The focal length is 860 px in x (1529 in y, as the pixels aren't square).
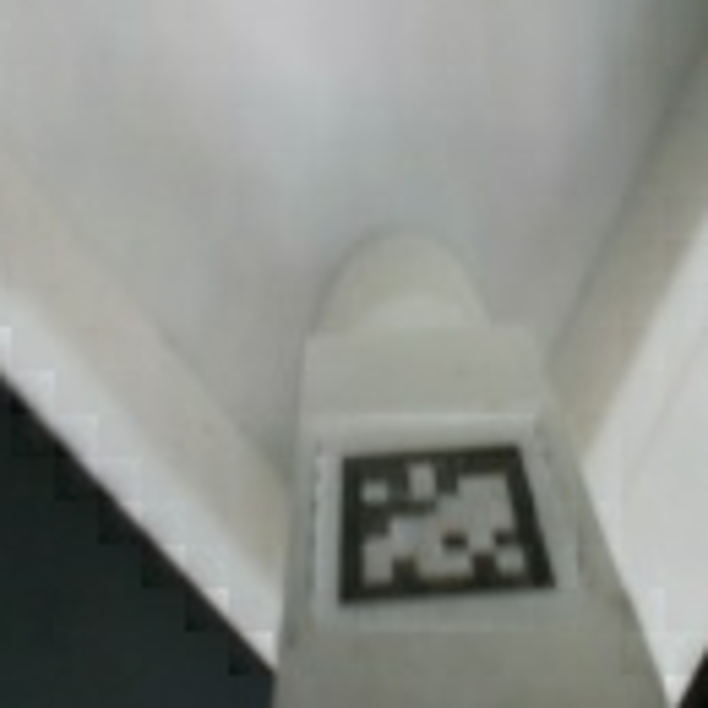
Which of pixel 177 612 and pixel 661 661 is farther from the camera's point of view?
pixel 177 612

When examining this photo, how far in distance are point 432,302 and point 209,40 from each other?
48 millimetres

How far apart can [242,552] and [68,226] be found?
0.149 feet

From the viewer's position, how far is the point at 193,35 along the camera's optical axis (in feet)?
0.47

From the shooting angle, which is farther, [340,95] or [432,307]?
[340,95]

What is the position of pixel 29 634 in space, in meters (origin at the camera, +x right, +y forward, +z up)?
(-0.058, 0.159, -0.029)

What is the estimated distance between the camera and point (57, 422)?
124 mm

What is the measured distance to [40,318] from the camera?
0.12 metres

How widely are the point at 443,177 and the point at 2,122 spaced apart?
2.82 inches

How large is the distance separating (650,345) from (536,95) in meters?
0.03

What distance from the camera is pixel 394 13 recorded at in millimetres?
142

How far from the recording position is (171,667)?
16.1cm

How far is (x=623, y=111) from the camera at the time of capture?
0.475 ft

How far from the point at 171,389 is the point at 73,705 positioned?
1.79 inches

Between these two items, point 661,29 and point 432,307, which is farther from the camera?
point 661,29

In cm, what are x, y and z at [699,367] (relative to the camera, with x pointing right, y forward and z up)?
(5.1, 12.5, -0.1)

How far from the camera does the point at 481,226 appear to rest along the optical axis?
148 mm

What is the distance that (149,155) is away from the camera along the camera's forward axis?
0.476 ft

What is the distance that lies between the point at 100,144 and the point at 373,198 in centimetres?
4.5

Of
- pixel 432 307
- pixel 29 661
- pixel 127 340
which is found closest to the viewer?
pixel 432 307

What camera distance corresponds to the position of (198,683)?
0.16 meters

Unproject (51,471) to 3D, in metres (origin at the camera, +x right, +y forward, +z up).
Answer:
(-0.053, 0.155, -0.012)

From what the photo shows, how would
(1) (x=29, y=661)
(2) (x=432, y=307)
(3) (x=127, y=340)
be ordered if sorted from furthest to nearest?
(1) (x=29, y=661), (3) (x=127, y=340), (2) (x=432, y=307)
